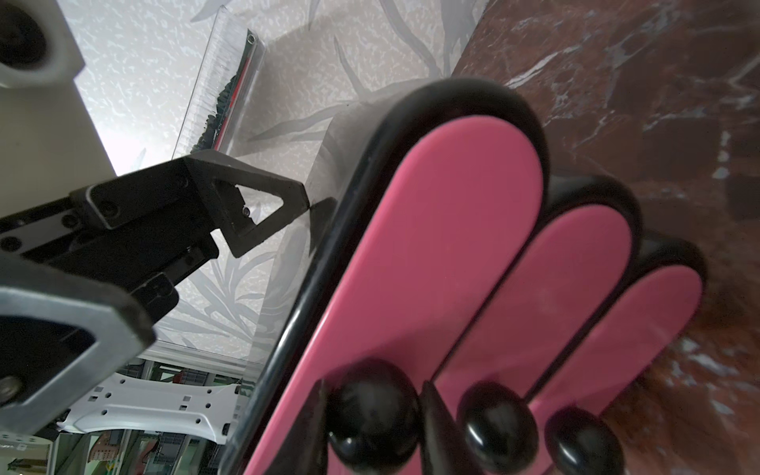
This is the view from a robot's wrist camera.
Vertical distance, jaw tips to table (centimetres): 15.0
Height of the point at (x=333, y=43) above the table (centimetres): 21.4
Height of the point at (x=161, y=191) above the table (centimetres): 26.0
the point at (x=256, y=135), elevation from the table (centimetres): 28.8
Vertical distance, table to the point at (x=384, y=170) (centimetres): 18.0
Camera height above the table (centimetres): 20.2
